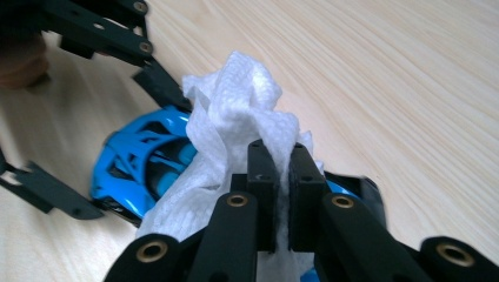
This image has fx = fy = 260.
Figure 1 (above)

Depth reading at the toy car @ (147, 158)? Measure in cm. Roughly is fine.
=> It's roughly 13 centimetres from the lens.
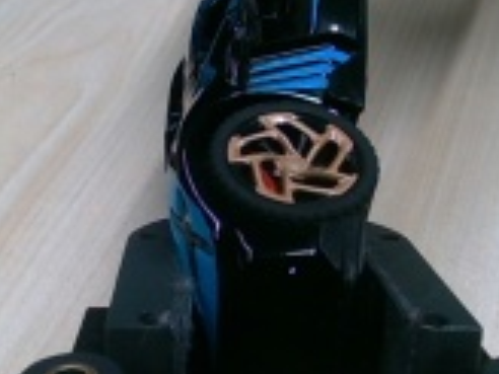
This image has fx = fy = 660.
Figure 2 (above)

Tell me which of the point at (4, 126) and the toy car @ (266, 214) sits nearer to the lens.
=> It's the toy car @ (266, 214).
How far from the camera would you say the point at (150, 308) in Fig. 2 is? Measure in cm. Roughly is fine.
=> Its depth is about 7 centimetres.
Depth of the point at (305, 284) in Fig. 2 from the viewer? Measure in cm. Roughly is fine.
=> Close to 8 centimetres.
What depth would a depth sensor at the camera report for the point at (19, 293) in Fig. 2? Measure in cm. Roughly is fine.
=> Approximately 15 centimetres.
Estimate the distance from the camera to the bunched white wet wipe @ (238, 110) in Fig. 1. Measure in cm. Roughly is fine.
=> That's 10 centimetres.
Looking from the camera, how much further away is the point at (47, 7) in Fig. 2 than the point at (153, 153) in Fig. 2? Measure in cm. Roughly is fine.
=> 5 centimetres farther.
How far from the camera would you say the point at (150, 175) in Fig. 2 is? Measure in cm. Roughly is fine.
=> It's 17 centimetres away.
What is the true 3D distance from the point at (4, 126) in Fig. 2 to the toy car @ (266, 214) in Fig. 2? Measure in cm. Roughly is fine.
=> About 13 centimetres, straight-line.
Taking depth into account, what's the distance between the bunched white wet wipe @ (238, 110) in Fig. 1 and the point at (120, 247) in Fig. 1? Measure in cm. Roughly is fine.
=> Roughly 10 centimetres.
